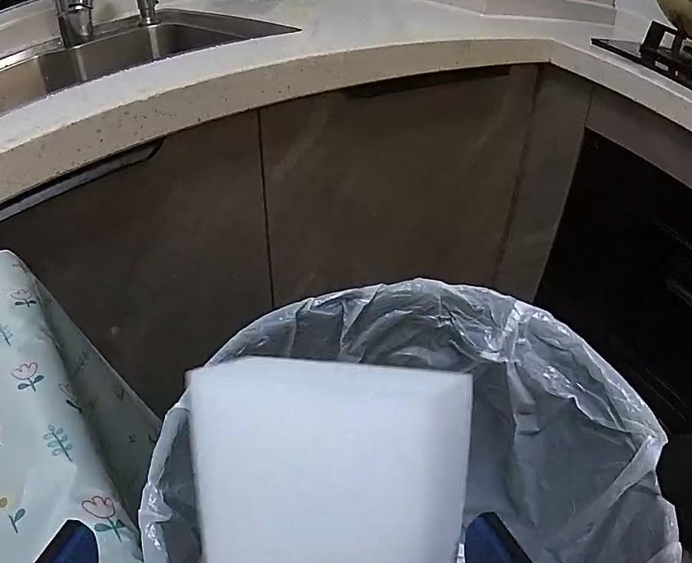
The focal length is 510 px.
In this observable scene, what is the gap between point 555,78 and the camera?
2.354 feet

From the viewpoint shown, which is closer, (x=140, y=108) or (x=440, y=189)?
(x=140, y=108)

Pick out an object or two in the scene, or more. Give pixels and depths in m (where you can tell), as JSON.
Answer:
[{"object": "lined trash bin", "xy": [565, 354], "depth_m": 0.260}, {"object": "white foam block", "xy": [330, 503]}]

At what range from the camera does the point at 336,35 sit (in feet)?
1.759

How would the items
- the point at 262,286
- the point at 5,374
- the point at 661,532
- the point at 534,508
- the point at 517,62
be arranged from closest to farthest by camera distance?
the point at 661,532, the point at 5,374, the point at 534,508, the point at 262,286, the point at 517,62

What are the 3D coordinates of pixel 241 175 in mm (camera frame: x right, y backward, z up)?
(-101, -494, 108)

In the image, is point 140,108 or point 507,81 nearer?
point 140,108

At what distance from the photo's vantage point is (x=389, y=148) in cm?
61.1

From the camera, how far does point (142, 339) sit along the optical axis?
1.676ft

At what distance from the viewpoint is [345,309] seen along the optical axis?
0.887 feet

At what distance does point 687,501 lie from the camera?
0.329ft

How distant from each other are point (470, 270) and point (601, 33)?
0.604 metres

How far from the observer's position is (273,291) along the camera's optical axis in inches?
24.13

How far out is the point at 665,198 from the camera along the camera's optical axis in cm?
65.3

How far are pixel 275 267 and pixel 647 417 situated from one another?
1.473 feet

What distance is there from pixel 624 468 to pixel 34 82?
2.936ft

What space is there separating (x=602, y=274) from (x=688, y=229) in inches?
7.72

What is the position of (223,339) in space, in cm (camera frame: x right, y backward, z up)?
(-14.7, -59.8, -6.9)
